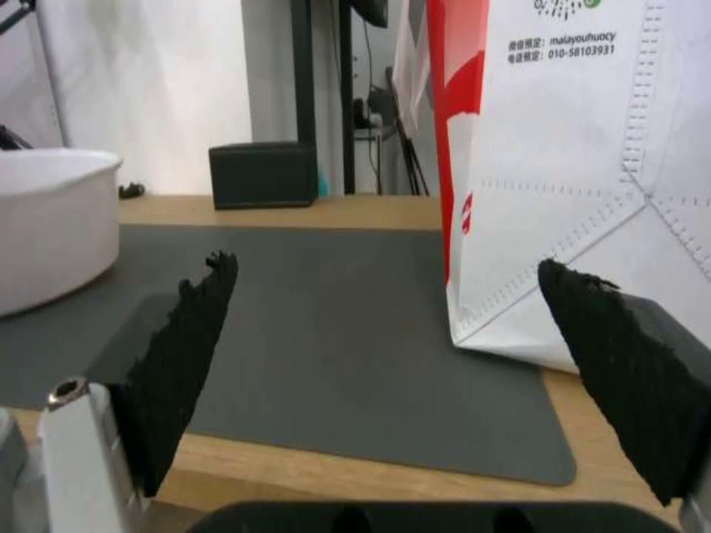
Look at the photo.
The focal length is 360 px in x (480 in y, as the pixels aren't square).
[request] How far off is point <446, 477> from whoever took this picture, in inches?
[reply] about 8.3 inches
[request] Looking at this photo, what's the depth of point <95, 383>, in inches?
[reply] about 3.0 inches
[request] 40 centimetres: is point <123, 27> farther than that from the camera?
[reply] yep
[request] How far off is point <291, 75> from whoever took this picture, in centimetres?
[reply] about 104.8 centimetres
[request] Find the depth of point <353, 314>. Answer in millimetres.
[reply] about 369 millimetres
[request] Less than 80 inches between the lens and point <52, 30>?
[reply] yep
